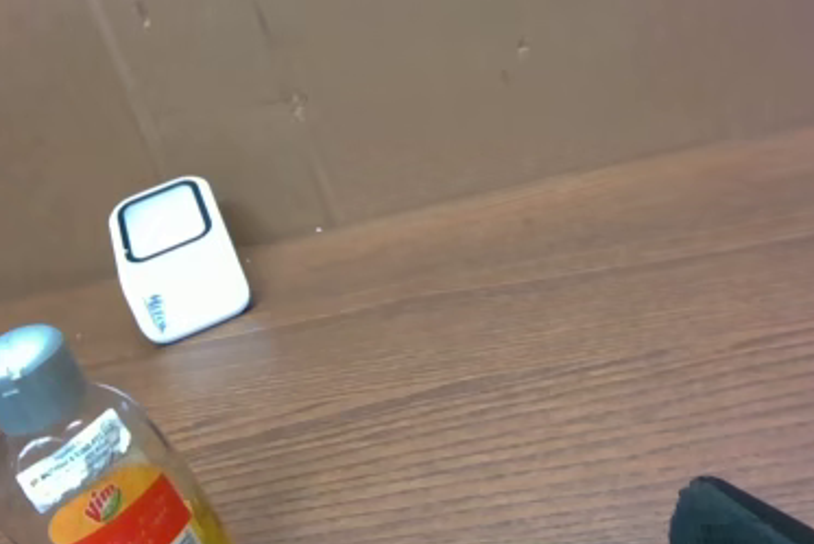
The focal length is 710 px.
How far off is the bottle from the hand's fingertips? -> Approx. 6.2 inches
